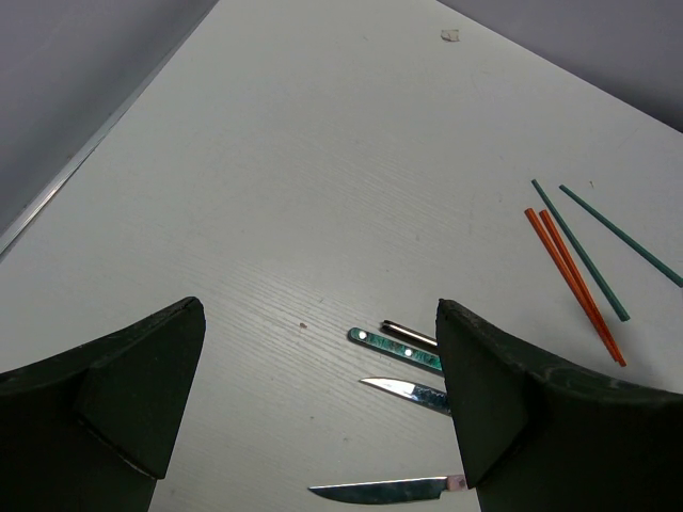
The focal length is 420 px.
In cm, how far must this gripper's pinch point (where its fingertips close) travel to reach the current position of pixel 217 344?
23.9

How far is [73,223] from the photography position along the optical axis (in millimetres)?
372

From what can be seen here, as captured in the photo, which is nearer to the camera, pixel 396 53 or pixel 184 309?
pixel 184 309

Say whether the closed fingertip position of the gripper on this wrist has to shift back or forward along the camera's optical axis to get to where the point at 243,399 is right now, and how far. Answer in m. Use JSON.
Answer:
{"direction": "forward", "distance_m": 0.201}

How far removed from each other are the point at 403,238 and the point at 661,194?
0.375 metres

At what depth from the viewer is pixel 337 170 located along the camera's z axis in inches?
17.66

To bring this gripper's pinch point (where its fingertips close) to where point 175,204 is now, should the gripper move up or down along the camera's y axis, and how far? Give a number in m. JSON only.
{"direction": "up", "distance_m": 0.070}

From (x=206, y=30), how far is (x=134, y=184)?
0.698ft

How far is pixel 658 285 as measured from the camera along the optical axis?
488 millimetres

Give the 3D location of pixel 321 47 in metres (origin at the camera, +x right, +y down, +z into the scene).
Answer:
(-0.014, -0.258, 0.505)

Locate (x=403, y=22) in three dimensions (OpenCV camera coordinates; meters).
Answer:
(0.093, -0.314, 0.550)

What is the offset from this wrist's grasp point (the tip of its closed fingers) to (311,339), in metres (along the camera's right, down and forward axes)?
(-0.015, 0.055, 0.230)

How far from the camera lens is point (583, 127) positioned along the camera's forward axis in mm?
554

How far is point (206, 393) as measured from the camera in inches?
13.64

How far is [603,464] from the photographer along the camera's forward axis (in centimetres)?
6.0

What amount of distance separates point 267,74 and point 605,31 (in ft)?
1.446

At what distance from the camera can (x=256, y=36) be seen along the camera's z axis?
1.607 ft

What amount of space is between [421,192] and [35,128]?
381 millimetres

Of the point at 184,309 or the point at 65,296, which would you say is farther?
the point at 65,296

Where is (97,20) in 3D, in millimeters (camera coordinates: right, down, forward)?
(-222, -226, 390)

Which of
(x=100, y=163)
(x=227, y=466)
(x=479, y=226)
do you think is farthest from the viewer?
(x=479, y=226)

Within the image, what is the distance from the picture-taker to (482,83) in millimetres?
542

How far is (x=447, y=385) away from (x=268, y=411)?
0.820 feet

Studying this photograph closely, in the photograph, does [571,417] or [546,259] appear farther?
[546,259]

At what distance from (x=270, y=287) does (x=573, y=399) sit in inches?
13.29

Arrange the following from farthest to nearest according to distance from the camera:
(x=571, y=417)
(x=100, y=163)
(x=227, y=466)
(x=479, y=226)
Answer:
(x=479, y=226)
(x=100, y=163)
(x=227, y=466)
(x=571, y=417)

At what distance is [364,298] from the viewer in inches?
15.90
